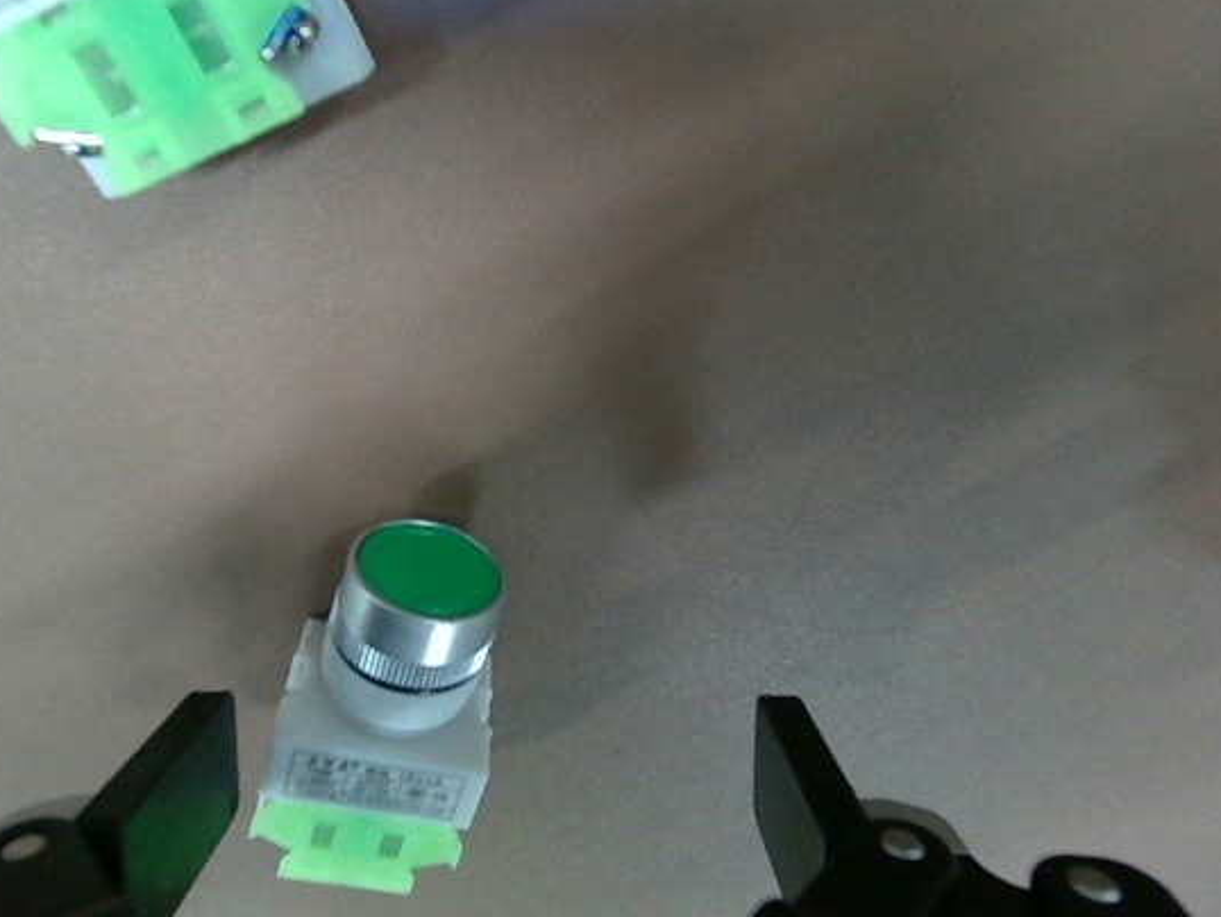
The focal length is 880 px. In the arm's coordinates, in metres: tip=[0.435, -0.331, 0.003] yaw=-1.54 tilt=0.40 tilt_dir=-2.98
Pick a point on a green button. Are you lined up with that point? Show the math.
Green button: pixel (434, 570)
Spot straight below the gripper: (498, 714)
Error right in the image: about -0.009 m
Error up in the image: about 0.037 m
Image right, in the arm's axes = (cos(yaw), sin(yaw)) = (cos(-1.54), sin(-1.54)) = (0.031, -1.000)
Image up, in the arm's axes = (-sin(yaw), cos(yaw)) = (1.000, 0.031)
Move = error right * image right + error up * image up = -0.009 * (0.031, -1.000) + 0.037 * (1.000, 0.031) = (0.037, 0.010) m
Goal = tip + move = (0.435, -0.331) + (0.037, 0.010) = (0.472, -0.321) m
Distance to move = sqrt(0.037^2 + 0.010^2) = 0.038 m
Lined up (within 0.02 m)? 0.038 >= 0.02, so no
